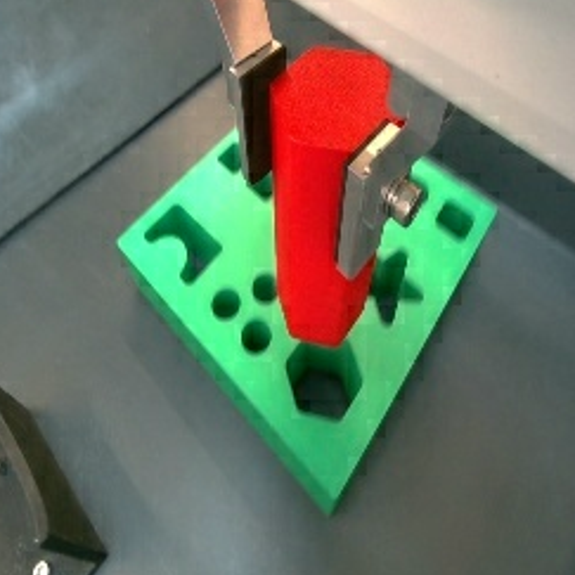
How distant is the point at 339,218 from the point at 528,552? I need it in cm. Just the number. Answer: 23.9
What depth does the camera see the point at 3,261 at? I need it in cm. Just the number. Answer: 36.3
the depth at the point at 339,218? I need it in cm. Just the number. Answer: 14.3
Find the depth of the point at 349,254. I need it in cm. Just the number. Answer: 14.2
need distance the point at 557,521 to the point at 521,448
I need it in cm. Just the number. Answer: 4.0
How far does the point at 190,311 lie from the point of view of this shot? I need it in cm. Just the number. Answer: 27.8
